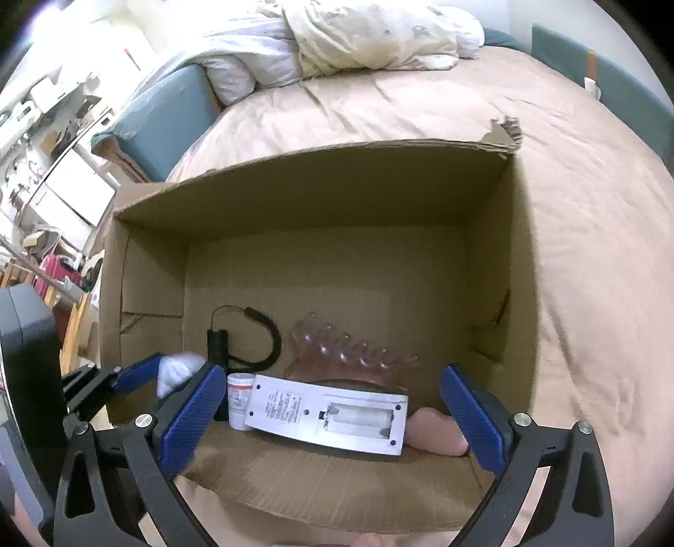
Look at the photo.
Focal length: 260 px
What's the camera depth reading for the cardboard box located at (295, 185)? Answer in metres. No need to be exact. 0.14 meters.
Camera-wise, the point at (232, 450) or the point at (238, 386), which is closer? The point at (232, 450).
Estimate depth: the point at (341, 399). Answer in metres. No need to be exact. 0.17 meters.
